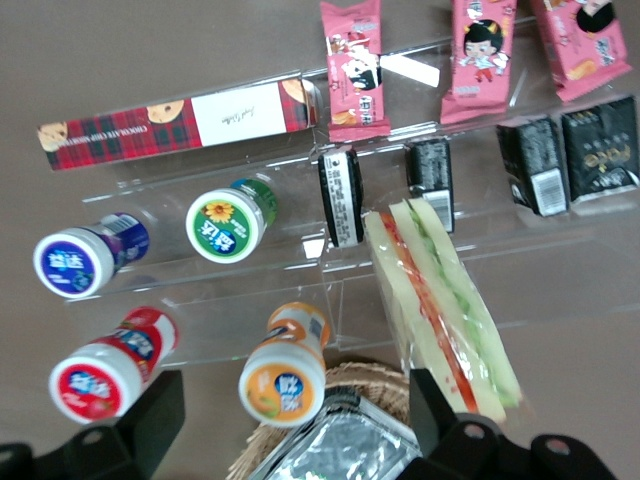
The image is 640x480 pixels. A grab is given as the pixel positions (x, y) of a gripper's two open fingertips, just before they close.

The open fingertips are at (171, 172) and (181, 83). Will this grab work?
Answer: Yes

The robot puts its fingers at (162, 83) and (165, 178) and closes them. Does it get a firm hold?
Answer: Yes

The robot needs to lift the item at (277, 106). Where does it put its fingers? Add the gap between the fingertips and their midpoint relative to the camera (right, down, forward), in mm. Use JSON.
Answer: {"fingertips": [[176, 92], [192, 162]], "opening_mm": 63, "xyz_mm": [-128, -103, 351]}

